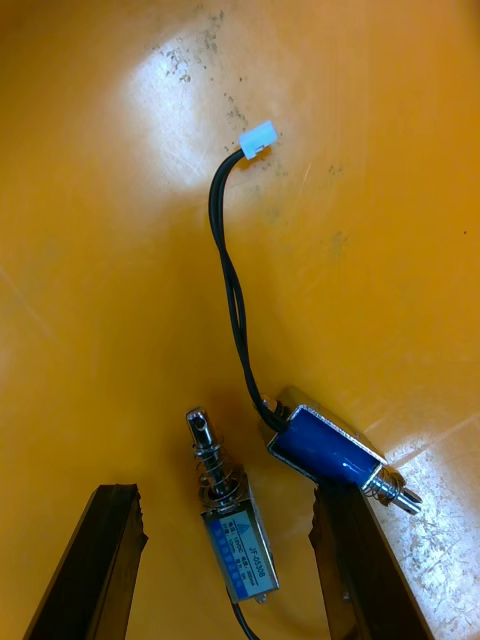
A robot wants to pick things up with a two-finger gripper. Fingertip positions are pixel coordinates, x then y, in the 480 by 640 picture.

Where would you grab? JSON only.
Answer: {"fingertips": [[185, 358], [300, 341]]}

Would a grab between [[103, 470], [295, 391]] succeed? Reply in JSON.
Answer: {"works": false, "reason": "blocked"}

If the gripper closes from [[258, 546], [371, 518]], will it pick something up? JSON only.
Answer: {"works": false, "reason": "finger_hits_object"}

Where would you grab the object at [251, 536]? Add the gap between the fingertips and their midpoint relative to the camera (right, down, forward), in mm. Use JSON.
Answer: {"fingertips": [[172, 521], [291, 494]], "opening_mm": 34, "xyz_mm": [0, 56, 110]}

